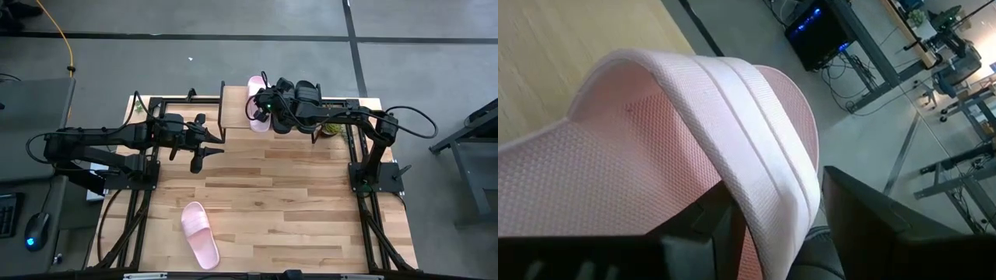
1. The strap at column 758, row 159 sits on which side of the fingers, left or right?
left
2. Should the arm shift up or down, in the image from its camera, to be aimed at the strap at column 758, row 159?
up
